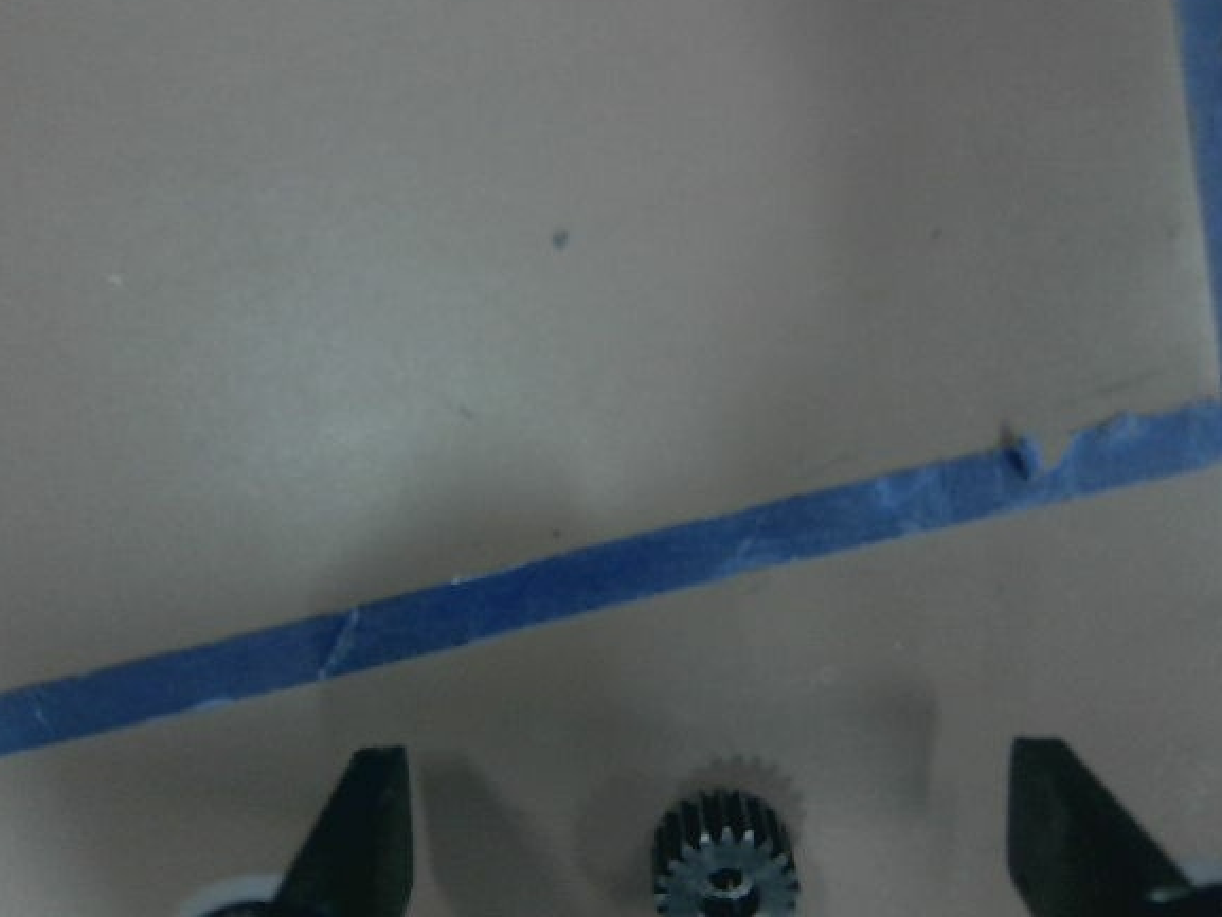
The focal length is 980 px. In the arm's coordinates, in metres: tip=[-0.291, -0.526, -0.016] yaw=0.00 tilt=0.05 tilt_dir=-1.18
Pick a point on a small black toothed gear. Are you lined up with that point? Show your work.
Small black toothed gear: pixel (721, 843)
Where the gripper would land: (702, 764)
Error right in the image ≈ 0.001 m
Error up in the image ≈ -0.004 m
Image right, in the arm's axes = (cos(yaw), sin(yaw)) = (cos(0.00), sin(0.00)) = (1.000, 0.000)
Image up, in the arm's axes = (-sin(yaw), cos(yaw)) = (0.000, 1.000)
Move = error right × image right + error up × image up = 0.001 × (1.000, 0.000) + (-0.004) × (0.000, 1.000) = (0.001, -0.004) m
New position = tip + move = (-0.291, -0.526) + (0.001, -0.004) = (-0.290, -0.530) m
Distance to move = √(0.001² + (-0.004)²) = 0.004 m
Lined up (within 0.02 m)? 0.004 < 0.02, so yes
